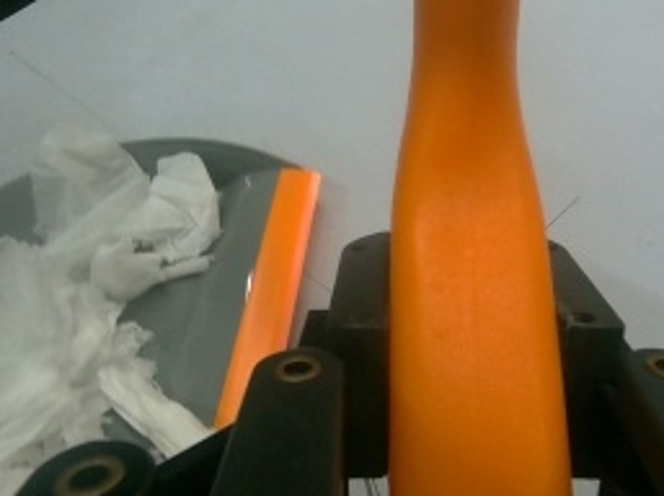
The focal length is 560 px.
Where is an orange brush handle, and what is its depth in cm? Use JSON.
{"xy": [479, 427], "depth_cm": 7.0}
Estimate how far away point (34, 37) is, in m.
0.384
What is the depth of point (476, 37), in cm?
9.2
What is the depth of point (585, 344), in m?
0.078
